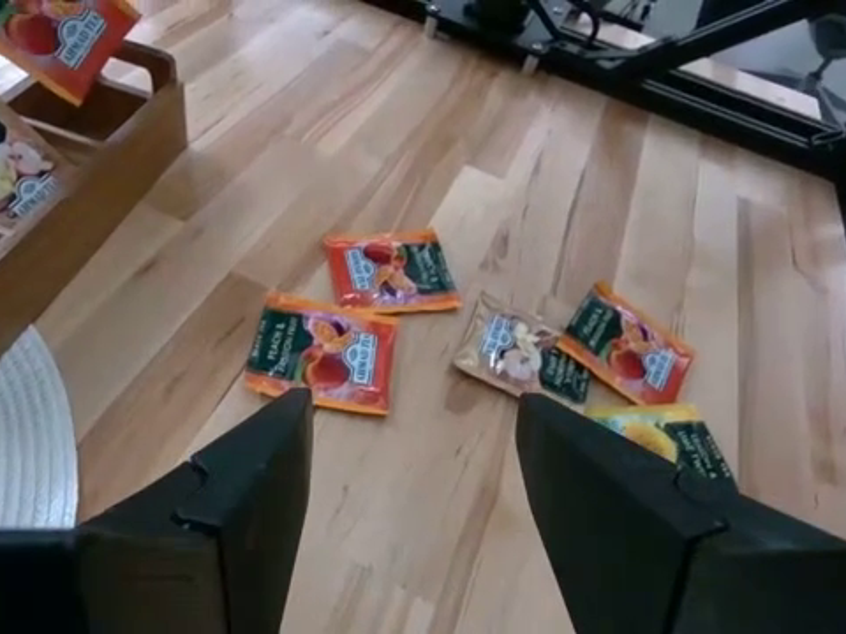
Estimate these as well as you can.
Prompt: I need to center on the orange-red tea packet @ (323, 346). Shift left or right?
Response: left

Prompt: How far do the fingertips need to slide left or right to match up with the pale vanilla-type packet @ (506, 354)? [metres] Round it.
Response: 0.06 metres right

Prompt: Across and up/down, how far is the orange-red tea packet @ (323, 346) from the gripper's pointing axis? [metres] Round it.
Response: 0.04 metres left / 0.06 metres down

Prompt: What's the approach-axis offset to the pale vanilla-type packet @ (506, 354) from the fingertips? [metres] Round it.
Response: 0.20 metres

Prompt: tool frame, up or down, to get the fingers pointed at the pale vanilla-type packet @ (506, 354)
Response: down

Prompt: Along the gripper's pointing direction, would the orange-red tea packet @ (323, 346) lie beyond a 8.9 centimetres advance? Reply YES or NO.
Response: YES

